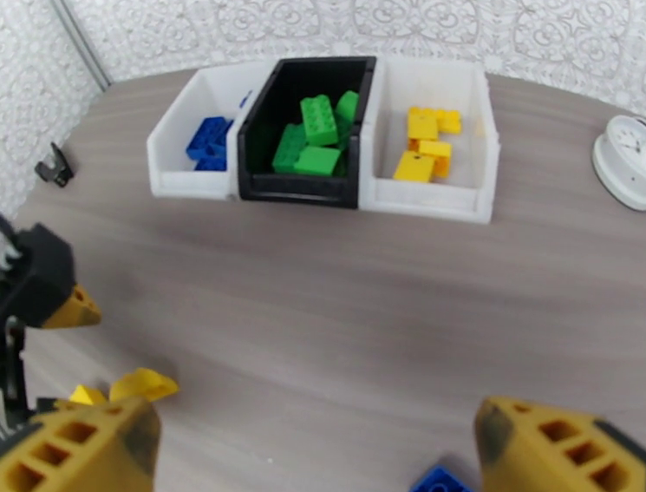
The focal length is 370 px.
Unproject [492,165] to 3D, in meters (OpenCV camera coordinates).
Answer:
(0.144, -0.068, 0.275)

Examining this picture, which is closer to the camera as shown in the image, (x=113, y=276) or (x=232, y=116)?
(x=113, y=276)

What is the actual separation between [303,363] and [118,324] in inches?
8.39

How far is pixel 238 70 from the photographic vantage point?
0.41m

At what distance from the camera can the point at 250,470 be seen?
24.7 centimetres

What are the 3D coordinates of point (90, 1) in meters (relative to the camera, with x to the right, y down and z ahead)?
(-0.501, -0.527, 0.496)

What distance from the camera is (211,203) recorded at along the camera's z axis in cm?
39.9

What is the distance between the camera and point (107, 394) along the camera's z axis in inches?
11.76

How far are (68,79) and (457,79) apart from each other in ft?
2.67

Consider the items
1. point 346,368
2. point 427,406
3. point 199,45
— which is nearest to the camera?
point 427,406

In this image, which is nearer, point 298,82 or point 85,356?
point 85,356

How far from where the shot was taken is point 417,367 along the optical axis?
26.9cm

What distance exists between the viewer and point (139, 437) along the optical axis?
3.02 inches

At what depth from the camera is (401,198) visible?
310 mm

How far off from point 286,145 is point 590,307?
1.175ft

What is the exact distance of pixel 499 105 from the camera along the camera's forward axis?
40.5 cm

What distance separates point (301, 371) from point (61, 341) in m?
0.31

